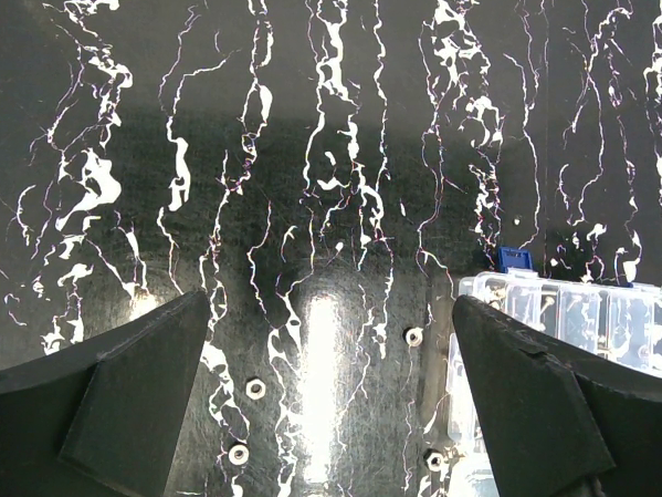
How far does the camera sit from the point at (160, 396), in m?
Roughly 0.112 metres.
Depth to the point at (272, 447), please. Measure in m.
Roughly 0.306 metres.
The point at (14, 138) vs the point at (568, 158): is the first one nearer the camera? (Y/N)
Y.
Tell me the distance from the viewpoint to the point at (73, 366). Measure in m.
Roughly 0.081 metres.
